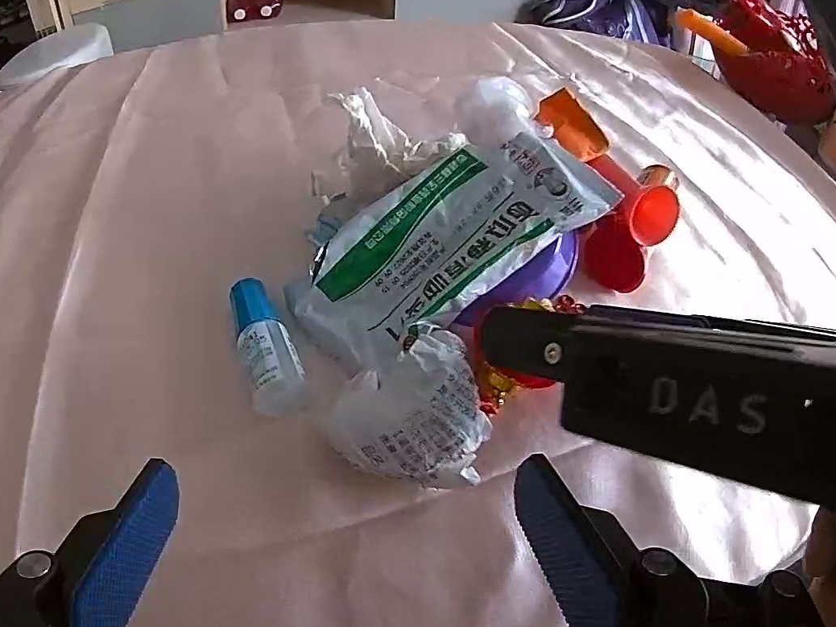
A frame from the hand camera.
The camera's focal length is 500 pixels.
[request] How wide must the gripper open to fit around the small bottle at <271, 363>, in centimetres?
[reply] 1.9
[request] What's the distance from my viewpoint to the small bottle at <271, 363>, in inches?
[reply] 6.3
